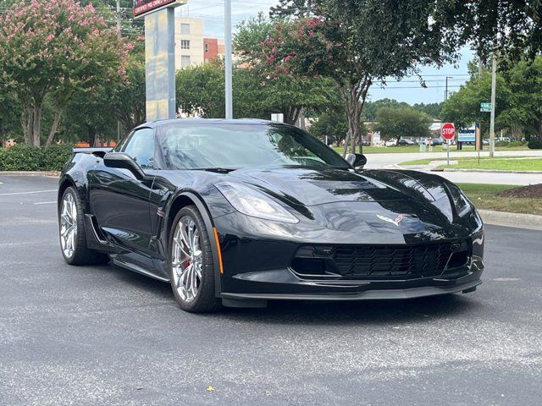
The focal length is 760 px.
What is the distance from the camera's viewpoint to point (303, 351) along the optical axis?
13.9 feet

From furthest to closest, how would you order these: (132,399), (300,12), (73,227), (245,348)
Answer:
(300,12) → (73,227) → (245,348) → (132,399)

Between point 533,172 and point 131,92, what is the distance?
26151 millimetres

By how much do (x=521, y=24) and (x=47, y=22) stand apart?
21394 millimetres

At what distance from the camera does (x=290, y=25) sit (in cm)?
2967

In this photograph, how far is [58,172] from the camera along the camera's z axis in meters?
29.4

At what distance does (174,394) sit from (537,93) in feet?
219

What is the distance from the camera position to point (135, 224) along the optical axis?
6062 mm

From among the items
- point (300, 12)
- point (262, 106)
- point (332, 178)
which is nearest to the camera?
point (332, 178)

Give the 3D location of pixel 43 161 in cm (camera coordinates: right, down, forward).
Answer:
(-940, -170, 3133)

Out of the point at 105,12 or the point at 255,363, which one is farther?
the point at 105,12

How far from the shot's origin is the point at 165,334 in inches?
183

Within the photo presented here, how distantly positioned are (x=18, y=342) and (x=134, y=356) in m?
0.81

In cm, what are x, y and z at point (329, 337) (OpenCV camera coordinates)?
(35, 81, 456)

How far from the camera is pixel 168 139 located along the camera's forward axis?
6.21 metres

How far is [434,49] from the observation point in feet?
47.1

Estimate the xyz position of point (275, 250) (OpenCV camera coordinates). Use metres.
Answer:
(0.03, 0.30, 4.71)

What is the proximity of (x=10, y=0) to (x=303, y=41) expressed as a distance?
123ft

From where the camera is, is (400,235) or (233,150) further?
(233,150)

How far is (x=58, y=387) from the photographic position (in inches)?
143

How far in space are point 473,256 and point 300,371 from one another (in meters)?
1.90

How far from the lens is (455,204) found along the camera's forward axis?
5426 millimetres
